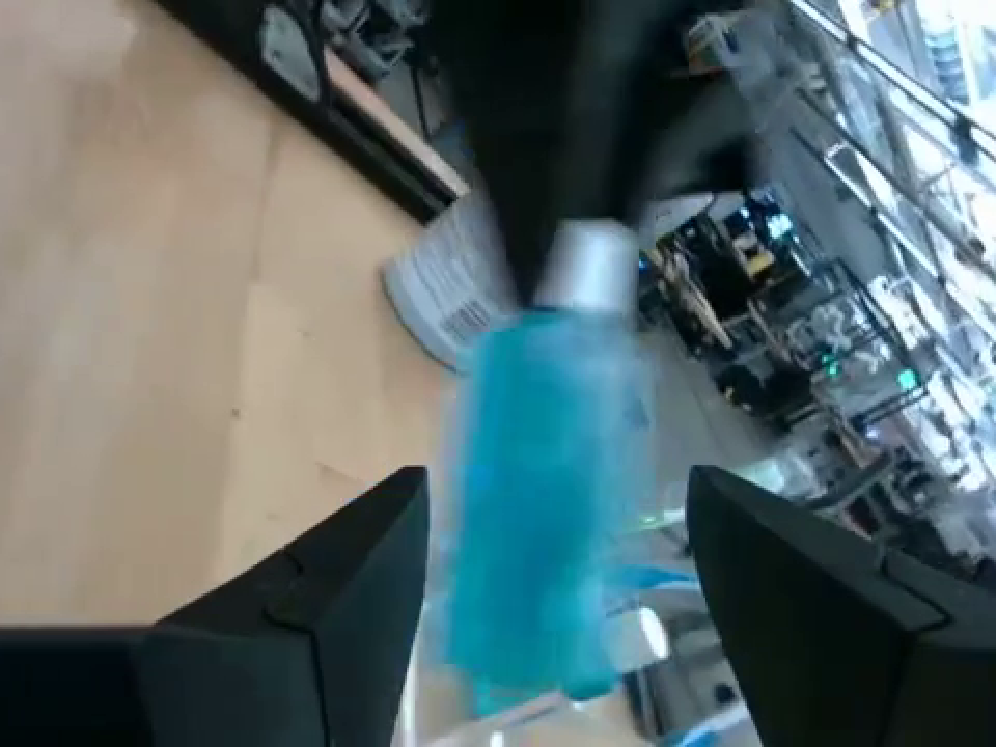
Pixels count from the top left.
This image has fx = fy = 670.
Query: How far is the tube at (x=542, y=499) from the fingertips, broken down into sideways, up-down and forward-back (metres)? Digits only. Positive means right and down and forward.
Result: [-0.001, +0.012, +0.018]
